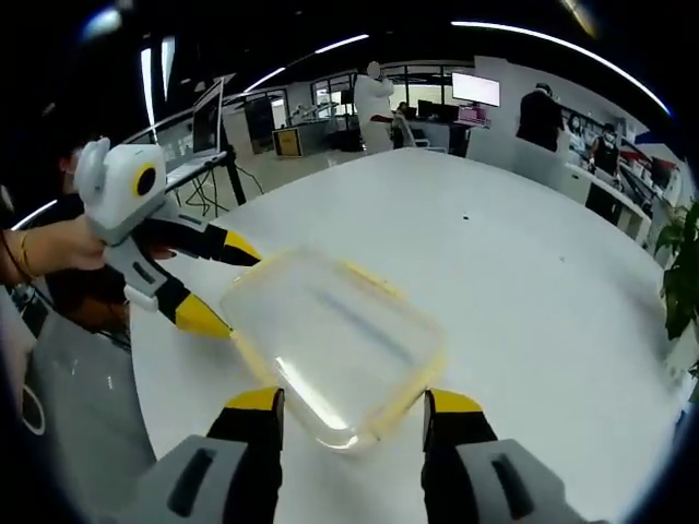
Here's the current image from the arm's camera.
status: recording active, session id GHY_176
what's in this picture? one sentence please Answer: a fisheye view of grippers with yellow tips around a clear plastic container over a white table, with an office in the background.
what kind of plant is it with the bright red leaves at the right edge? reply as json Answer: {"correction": "the leaves at the right edge are green, not red", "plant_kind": null}
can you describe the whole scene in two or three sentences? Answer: a big white table fills most of the view, with a see-through container being handled by yellow-tipped grippers, one of them held by a person on the left. behind it is an office or lab space with people, desks and screens under long strip lights. some green leaves show at the right edge.
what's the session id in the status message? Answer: it's GHY_176
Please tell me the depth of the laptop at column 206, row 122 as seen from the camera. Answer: 48.2 cm
